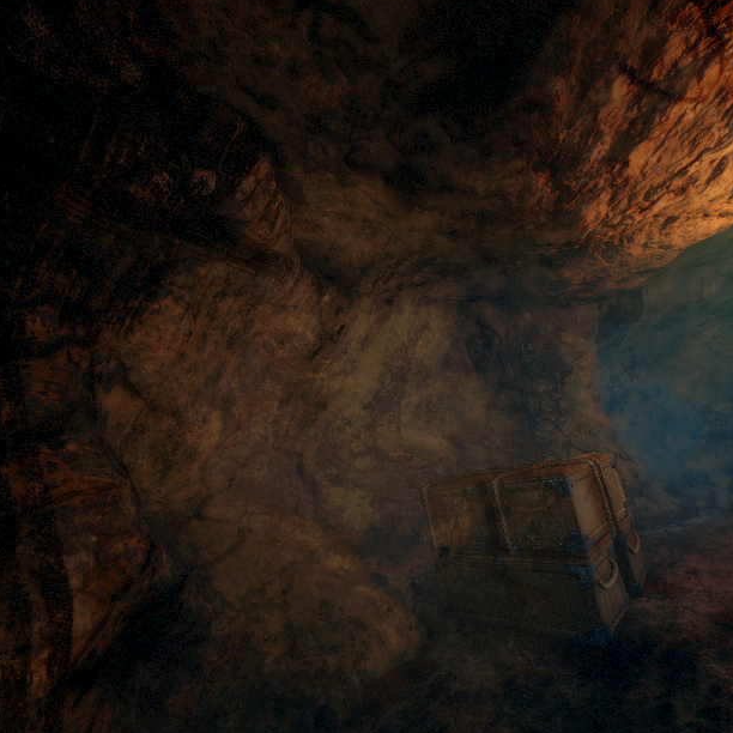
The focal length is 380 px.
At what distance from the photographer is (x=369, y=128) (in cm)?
355

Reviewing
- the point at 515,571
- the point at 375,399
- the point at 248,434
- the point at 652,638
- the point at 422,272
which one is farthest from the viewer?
the point at 375,399

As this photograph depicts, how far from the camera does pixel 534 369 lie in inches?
381

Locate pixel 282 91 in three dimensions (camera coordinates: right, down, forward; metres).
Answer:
(-0.67, -2.16, 3.04)

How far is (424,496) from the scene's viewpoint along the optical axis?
550 cm

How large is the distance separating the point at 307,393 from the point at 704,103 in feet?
18.9

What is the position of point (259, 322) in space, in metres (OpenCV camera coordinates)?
(-1.51, -0.61, 5.35)

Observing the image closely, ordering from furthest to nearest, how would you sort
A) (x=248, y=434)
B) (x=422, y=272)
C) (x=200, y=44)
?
1. (x=422, y=272)
2. (x=248, y=434)
3. (x=200, y=44)

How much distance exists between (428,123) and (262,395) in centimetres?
435

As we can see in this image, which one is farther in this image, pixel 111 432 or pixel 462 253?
pixel 462 253

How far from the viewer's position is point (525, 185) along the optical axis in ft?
13.2

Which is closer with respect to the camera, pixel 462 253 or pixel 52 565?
pixel 52 565

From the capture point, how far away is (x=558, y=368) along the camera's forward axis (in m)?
9.38

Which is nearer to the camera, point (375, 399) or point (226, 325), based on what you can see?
point (226, 325)

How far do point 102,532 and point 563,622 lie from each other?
4.59 m

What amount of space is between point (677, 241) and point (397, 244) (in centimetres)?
435

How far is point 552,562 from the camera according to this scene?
4277mm

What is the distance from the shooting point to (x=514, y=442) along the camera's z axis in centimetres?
955

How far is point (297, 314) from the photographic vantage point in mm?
5696

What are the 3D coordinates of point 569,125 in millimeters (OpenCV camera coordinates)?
(1820, -2165, 3510)

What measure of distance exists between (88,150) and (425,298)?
20.5 feet

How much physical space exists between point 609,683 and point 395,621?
2.10 metres

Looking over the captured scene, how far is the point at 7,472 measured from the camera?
226cm
